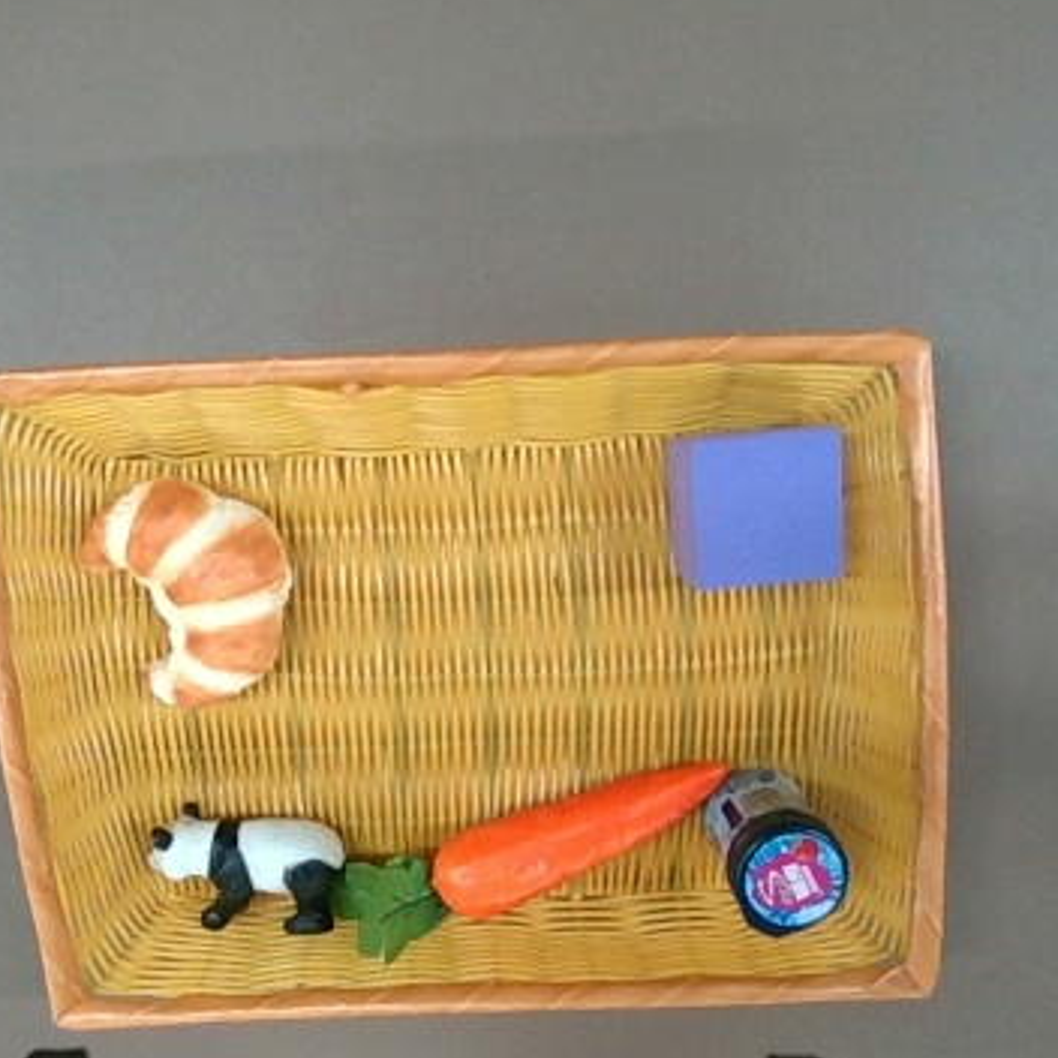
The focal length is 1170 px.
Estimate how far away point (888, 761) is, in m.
0.508
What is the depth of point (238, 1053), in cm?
58.9
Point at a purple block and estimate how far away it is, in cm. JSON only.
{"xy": [752, 494], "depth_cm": 46.7}
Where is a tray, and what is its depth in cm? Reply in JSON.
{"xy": [500, 644], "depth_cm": 54.3}
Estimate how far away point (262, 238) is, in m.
0.512
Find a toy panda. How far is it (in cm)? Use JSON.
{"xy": [244, 855], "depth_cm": 53.1}
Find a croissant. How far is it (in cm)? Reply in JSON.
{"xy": [205, 554], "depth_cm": 48.7}
